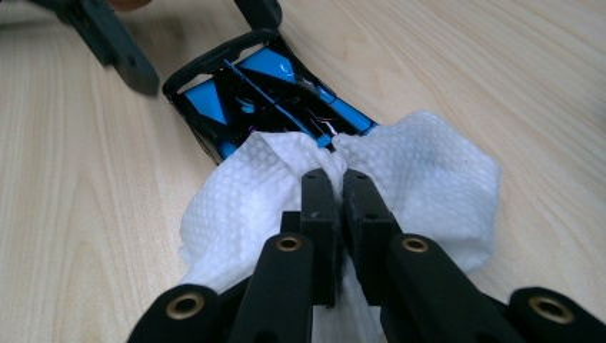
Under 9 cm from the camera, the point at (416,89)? No.
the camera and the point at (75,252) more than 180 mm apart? No.
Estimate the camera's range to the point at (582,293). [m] 0.112 m.
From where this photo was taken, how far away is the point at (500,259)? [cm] 12.1 cm.
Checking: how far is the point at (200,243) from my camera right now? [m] 0.095 m.
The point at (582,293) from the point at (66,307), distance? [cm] 19.9 cm.
